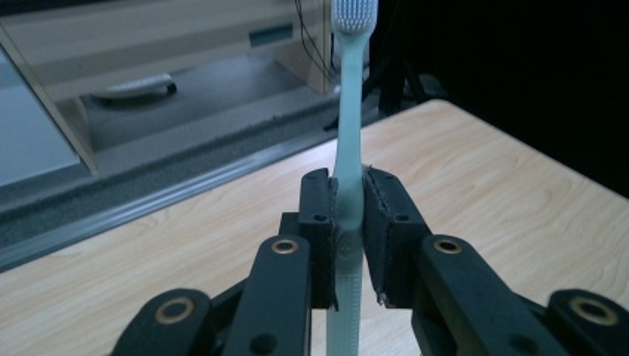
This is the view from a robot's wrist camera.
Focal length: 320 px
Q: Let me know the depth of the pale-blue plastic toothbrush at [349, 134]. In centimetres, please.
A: Depth: 10.4 cm.
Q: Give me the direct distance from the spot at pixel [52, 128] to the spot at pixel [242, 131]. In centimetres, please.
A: The distance is about 74.2 cm.
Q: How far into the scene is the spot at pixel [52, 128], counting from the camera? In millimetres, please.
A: Roughly 1211 mm from the viewpoint.
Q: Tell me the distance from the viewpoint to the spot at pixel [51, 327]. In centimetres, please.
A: I'd say 29.9 cm.
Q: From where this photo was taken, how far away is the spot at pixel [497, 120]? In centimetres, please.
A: 135.4 cm, roughly.
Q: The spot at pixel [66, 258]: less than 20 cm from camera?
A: no
